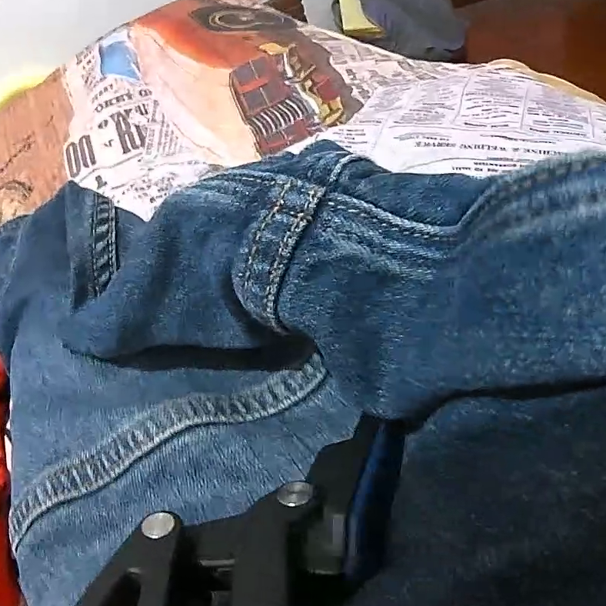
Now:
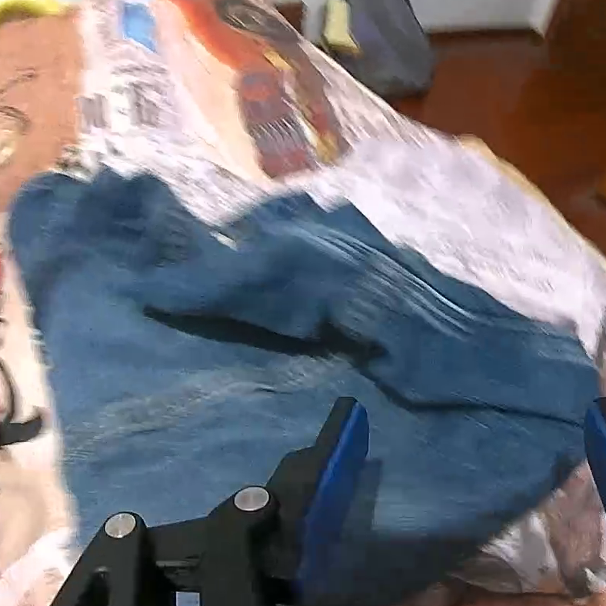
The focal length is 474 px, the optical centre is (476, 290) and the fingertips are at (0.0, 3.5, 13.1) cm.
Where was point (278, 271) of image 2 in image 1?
[160, 254]
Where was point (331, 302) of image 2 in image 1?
[232, 280]
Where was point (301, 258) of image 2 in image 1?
[177, 224]
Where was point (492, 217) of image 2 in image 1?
[540, 129]
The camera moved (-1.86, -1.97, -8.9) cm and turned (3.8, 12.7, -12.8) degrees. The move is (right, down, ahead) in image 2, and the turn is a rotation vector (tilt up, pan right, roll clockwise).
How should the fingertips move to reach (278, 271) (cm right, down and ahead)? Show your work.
In image 1: (160, 254)
Lens distortion: too large to triangulate
Depth by eye ≈ 17.8 cm
Right of the camera ≈ -8.0 cm
Down from the camera ≈ -0.8 cm
From the fingertips = (right, down, depth) - fingertips = (-8.0, -0.8, 17.8) - (0.0, 3.5, 13.1) = (-8.0, -4.3, 4.7) cm
Would closing now pinch that exact spot? no
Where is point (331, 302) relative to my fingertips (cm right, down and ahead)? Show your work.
In image 1: (232, 280)
Lens distortion: large, but it has little effect on this depth
Corrected for the turn = (232, 280) rotated by (-3.8, -12.7, 12.8) degrees = (88, 237)
Parallax in x = 88 - 331 = -243 px
Pixels from centre = 88 - 476 = -388 px
Depth = (focal length · move right - pixels from centre · move ahead) / parallax = (474 · (-1.86) - (-388) · (-8.9)) / (-243) = (-881.64 - 3453.2) / (-243) = -4334.84 / (-243) = 17.8 cm
Right of the camera ≈ -5.6 cm
Down from the camera ≈ 0.5 cm
From the fingertips = (right, down, depth) - fingertips = (-5.6, 0.5, 17.8) - (0.0, 3.5, 13.1) = (-5.6, -3.0, 4.7) cm
Would closing now pinch that exact spot? no
